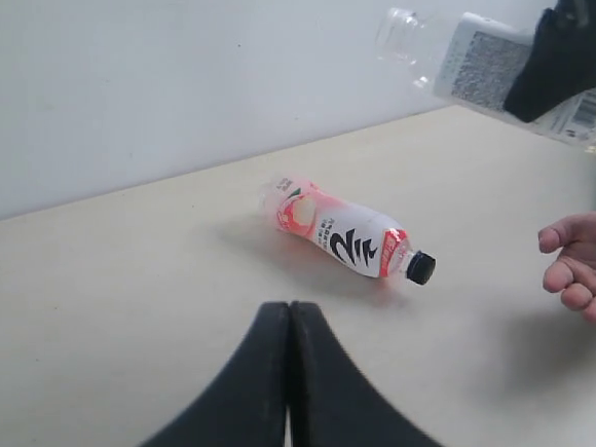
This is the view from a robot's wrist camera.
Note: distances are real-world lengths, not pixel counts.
- dist point (513, 172) to point (67, 378): 61.7 cm
- true distance point (593, 384) to point (232, 330): 31.8 cm
- camera-to-point (232, 330) distance: 47.7 cm
